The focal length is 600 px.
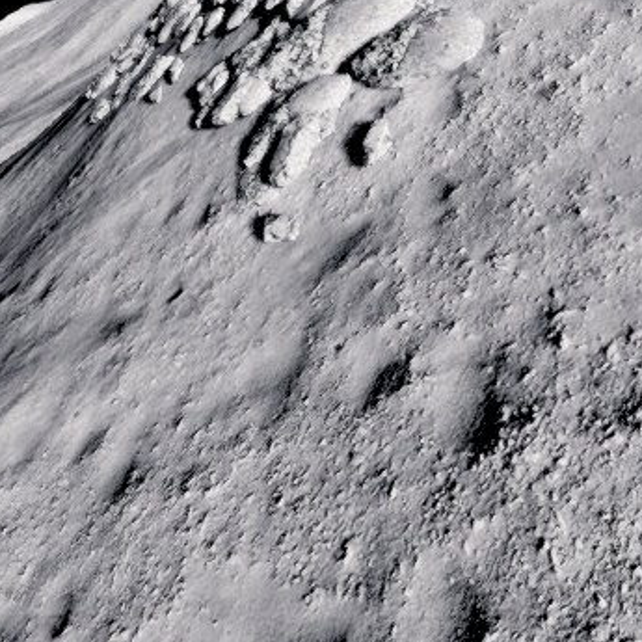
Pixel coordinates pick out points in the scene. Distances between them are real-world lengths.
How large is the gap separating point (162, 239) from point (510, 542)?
720cm

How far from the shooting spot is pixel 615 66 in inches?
241

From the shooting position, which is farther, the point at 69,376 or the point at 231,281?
the point at 69,376

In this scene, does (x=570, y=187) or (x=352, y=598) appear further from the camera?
(x=570, y=187)

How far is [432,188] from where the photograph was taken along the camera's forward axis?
22.1 ft

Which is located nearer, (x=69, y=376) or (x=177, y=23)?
(x=69, y=376)

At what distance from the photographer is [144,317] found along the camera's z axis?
870cm

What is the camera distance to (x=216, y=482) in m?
6.07

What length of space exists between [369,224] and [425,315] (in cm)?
169

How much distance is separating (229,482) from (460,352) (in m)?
2.54

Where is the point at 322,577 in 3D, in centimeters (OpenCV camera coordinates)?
(-1, 196, 496)

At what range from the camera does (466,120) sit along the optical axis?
22.9 feet

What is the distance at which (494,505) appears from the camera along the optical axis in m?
4.52

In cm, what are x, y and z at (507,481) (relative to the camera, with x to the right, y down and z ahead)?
(131, 111, 456)

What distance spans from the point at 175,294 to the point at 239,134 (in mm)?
3166

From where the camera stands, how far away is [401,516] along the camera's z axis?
16.0ft

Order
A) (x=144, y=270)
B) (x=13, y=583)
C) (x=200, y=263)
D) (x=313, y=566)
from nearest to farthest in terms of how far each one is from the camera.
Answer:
1. (x=313, y=566)
2. (x=13, y=583)
3. (x=200, y=263)
4. (x=144, y=270)

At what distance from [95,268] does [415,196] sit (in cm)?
637

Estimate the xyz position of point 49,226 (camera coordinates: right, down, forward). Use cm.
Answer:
(-652, -229, 1363)

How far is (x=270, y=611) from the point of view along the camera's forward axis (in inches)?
198

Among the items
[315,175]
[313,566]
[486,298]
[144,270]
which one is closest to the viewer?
[313,566]

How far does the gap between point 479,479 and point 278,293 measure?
3.41m

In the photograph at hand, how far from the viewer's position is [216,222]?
8.91 m
